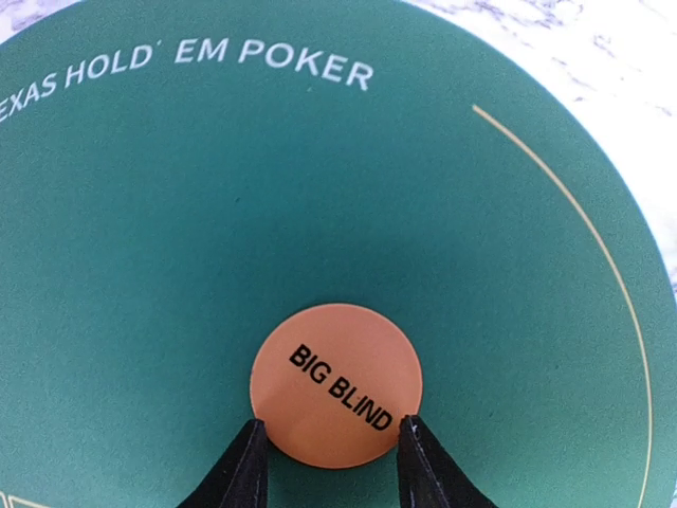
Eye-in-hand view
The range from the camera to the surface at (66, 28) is 110 millimetres.
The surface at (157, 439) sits 92 millimetres from the camera.
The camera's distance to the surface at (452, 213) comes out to 111 millimetres.
